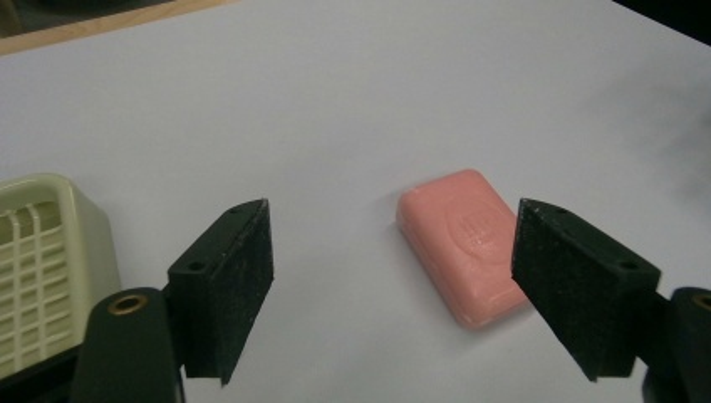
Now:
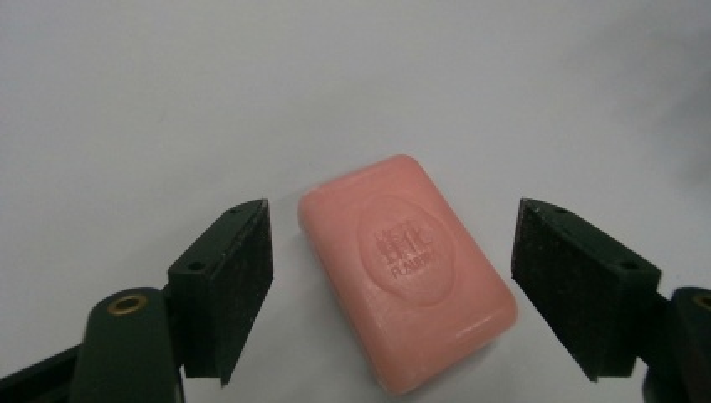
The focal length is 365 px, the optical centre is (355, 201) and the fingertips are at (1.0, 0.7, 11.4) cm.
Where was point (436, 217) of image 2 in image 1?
[498, 209]
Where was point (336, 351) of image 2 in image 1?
[425, 303]
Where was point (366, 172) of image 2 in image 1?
[446, 178]
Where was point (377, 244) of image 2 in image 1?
[460, 225]
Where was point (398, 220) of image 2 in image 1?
[472, 210]
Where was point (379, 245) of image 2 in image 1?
[461, 226]
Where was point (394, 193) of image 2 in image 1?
[468, 193]
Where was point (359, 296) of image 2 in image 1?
[450, 257]
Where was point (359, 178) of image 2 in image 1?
[443, 182]
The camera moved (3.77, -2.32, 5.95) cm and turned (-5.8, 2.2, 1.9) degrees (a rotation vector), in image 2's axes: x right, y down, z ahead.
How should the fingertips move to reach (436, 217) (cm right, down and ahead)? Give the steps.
In image 1: (498, 209)
Lens distortion: small
Corrected for the turn = (498, 209) rotated by (5.8, -2.2, -1.9) degrees = (482, 168)
Shift in y = 168 - 217 = -49 px
Pixels from centre = 168 - 201 = -33 px
Depth = (focal length · move down - pixels from centre · move ahead) / shift = (365 · (-2.32) - (-33) · 5.95) / (-49) = (-846.8 - (-196.35)) / (-49) = -650.45 / (-49) = 13.3 cm
Right of the camera = (x - centre x) · depth / focal length = (436 - 355) · 13.3 / 365 = 3.0 cm
Down from the camera = (y - centre y) · depth / focal length = (217 - 201) · 13.3 / 365 = 0.6 cm
From the fingertips = (right, down, depth) - fingertips = (3.0, 0.6, 13.3) - (1.0, 0.7, 11.4) = (2.0, -0.1, 1.9) cm
Between the fingers? no
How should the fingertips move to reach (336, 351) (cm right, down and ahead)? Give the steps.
In image 1: (425, 303)
Lens distortion: small
Corrected for the turn = (425, 303) rotated by (5.8, -2.2, -1.9) degrees = (412, 262)
Shift in y = 262 - 351 = -89 px
Pixels from centre = 262 - 201 = 61 px
Depth = (focal length · move down - pixels from centre · move ahead) / shift = (365 · (-2.32) - 61 · 5.95) / (-89) = (-846.8 - 362.95) / (-89) = -1209.75 / (-89) = 13.6 cm
Right of the camera = (x - centre x) · depth / focal length = (336 - 355) · 13.6 / 365 = -0.7 cm
Down from the camera = (y - centre y) · depth / focal length = (351 - 201) · 13.6 / 365 = 5.6 cm
From the fingertips = (right, down, depth) - fingertips = (-0.7, 5.6, 13.6) - (1.0, 0.7, 11.4) = (-1.7, 4.9, 2.2) cm
Between the fingers? no
